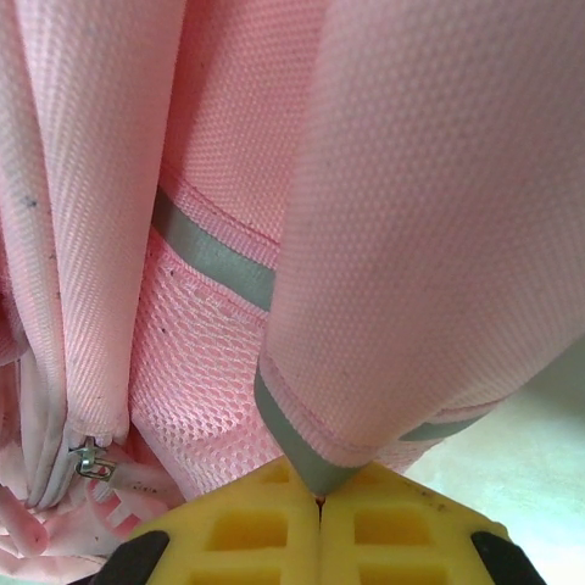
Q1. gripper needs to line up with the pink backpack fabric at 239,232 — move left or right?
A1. left

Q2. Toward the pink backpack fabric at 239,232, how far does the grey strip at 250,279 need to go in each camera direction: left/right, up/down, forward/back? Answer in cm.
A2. left: 0.2; up: 0.9; back: 0.2

